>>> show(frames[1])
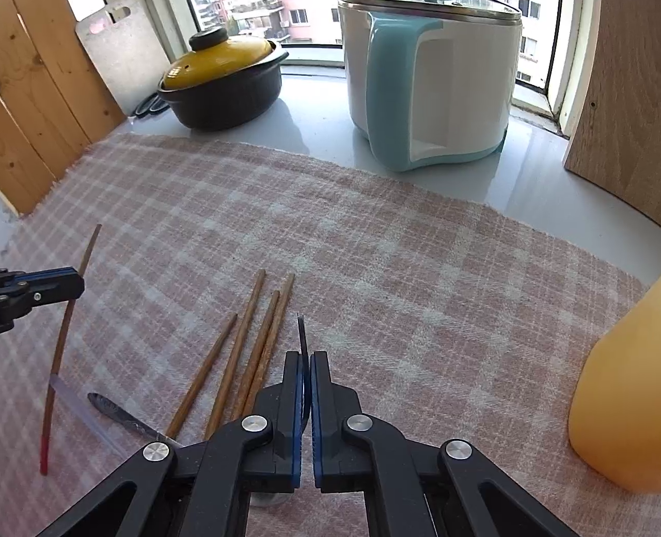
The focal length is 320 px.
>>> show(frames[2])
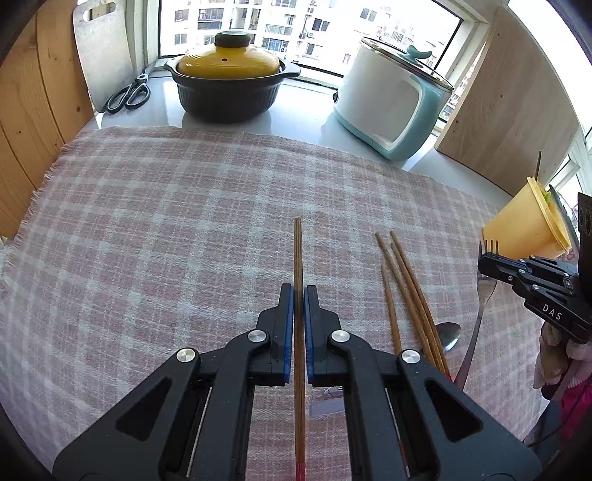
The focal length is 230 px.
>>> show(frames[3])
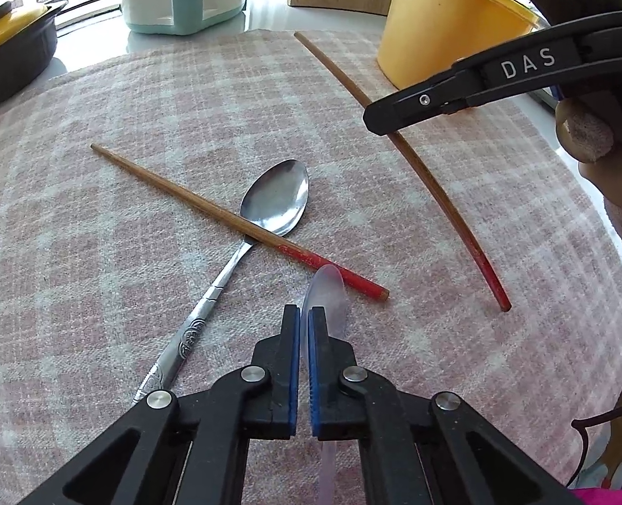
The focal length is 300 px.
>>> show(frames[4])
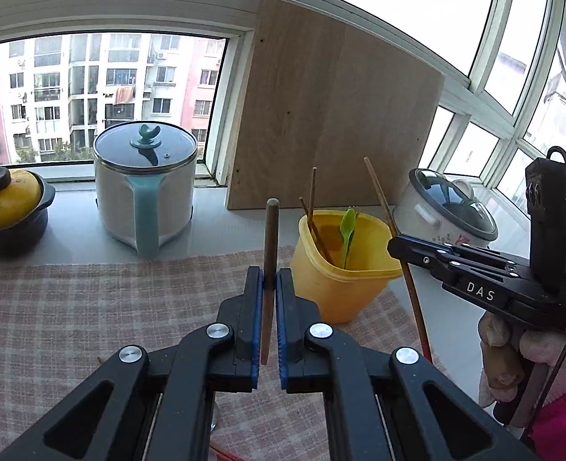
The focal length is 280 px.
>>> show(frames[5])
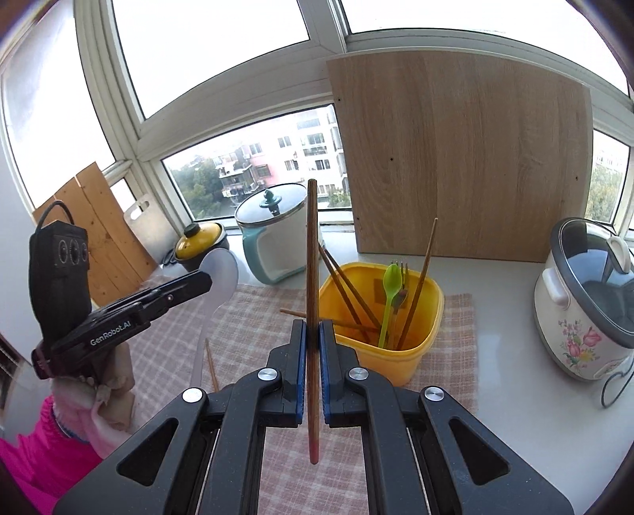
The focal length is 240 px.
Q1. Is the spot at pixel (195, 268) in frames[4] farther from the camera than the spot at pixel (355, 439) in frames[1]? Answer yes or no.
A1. yes

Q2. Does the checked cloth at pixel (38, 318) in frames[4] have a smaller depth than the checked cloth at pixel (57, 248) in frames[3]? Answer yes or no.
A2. no

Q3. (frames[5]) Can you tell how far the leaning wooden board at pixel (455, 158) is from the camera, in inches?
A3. 13.7

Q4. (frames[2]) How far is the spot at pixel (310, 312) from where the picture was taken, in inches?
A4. 3.7

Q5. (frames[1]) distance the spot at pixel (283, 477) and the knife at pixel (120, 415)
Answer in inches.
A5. 7.2

